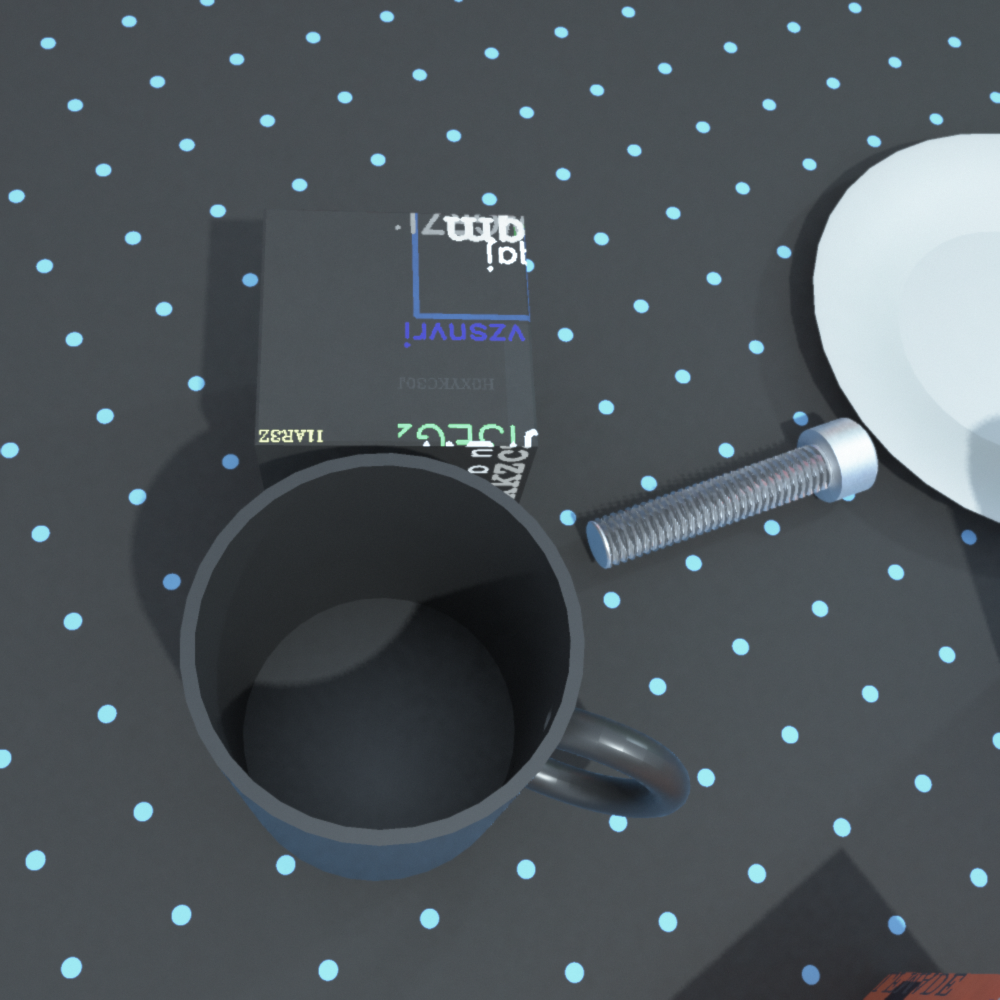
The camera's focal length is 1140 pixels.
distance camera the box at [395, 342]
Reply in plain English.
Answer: Estimated at 27.9 centimeters.
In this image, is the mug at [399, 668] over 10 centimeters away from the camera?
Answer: Yep
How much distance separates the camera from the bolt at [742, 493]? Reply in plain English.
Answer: It's 35.5 centimeters away.
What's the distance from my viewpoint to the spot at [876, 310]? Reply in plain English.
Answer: Somewhere near 39.8 centimeters.
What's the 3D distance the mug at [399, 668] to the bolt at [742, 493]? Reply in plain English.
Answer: That's roughly 11.9 centimeters.
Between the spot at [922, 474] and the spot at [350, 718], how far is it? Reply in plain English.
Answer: Approximately 19.7 centimeters.
